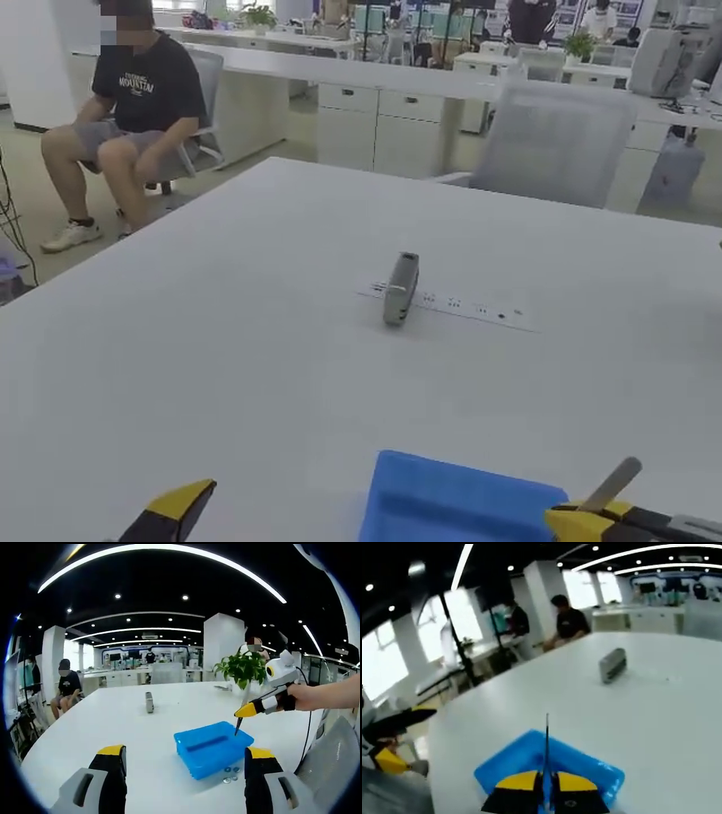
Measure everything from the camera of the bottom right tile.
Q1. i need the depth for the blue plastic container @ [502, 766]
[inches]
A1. 9.0 in.

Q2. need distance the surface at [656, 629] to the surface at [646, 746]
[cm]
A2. 245.7 cm.

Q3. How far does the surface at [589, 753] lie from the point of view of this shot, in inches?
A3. 9.8 in.

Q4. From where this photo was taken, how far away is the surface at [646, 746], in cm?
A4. 21.6 cm.

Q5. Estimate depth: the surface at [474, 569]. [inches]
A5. 120.8 in.

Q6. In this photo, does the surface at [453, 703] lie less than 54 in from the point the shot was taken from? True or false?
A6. True.

